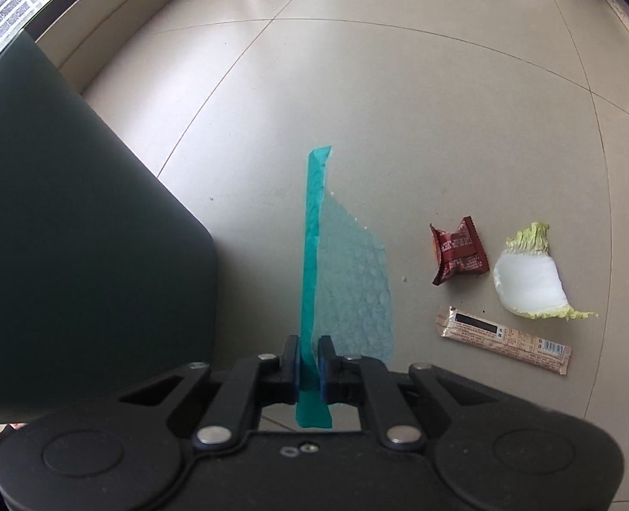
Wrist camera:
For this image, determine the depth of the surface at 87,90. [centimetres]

57.2 cm

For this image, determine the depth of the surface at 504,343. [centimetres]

25.0 cm

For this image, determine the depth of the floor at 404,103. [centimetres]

37.0 cm

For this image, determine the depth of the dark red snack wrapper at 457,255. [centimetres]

26.8 cm

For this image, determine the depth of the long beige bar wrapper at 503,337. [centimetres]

25.2 cm

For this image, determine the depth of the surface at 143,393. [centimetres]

7.2 cm

